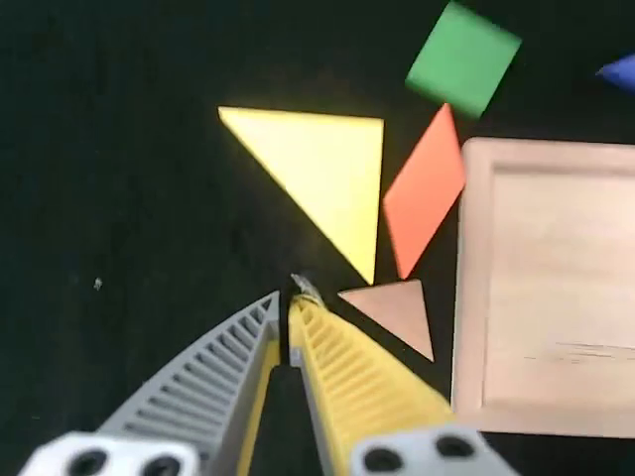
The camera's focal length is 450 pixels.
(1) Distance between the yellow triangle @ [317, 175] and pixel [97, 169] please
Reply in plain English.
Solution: Close to 9.0 cm.
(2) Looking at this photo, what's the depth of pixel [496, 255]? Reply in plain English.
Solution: About 18.7 cm.
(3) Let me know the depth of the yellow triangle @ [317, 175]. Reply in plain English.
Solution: It's 18.3 cm away.
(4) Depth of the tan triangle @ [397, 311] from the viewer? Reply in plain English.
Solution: It's about 18.4 cm away.
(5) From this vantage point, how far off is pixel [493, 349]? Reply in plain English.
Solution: It's about 18.6 cm away.
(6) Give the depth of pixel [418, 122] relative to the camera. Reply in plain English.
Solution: It's about 18.8 cm away.
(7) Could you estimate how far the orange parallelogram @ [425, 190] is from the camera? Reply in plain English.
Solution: The orange parallelogram @ [425, 190] sits about 18.1 cm away.
